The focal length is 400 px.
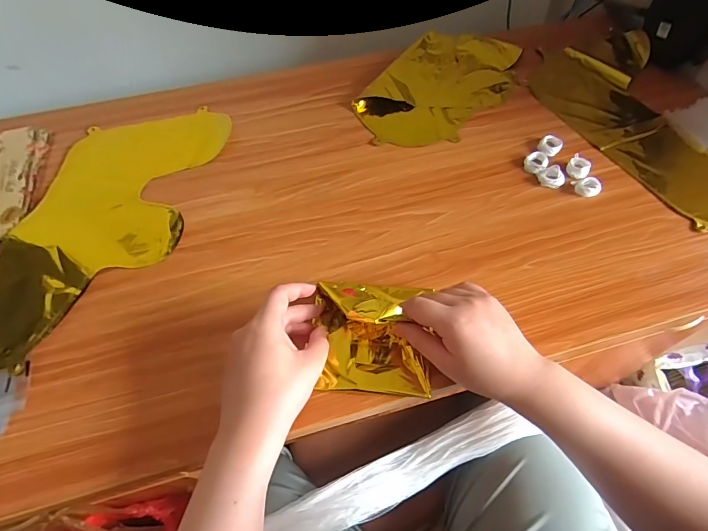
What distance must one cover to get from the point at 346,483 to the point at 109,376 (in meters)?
0.318

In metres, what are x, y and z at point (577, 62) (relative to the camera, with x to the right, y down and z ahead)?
(0.363, -0.327, 0.615)

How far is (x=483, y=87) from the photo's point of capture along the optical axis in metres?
0.604

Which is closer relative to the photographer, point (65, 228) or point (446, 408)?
point (65, 228)

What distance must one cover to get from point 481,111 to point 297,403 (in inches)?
18.66

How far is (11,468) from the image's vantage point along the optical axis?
14.66 inches

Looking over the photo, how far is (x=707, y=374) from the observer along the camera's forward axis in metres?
0.864

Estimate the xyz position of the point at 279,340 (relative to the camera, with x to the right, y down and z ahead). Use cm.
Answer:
(-6.0, 6.3, 34.0)

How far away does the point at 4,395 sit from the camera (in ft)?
1.315

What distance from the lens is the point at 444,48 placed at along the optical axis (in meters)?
0.646

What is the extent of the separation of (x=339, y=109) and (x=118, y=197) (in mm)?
316

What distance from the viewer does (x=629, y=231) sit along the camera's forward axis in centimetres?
44.1

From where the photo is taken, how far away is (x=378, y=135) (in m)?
0.559

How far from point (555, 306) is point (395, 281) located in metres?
0.171

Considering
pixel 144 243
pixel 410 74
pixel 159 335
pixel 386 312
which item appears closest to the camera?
pixel 386 312

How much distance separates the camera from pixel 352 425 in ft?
2.085

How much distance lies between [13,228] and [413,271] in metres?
0.471

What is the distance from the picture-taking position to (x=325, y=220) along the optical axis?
19.26 inches

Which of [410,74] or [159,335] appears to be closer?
[159,335]

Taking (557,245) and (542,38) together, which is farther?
(542,38)

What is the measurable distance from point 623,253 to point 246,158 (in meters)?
0.486

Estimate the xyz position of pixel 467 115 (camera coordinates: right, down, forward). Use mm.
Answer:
(166, -217, 566)

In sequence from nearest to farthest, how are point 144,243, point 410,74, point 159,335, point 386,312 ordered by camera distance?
point 386,312 < point 159,335 < point 144,243 < point 410,74
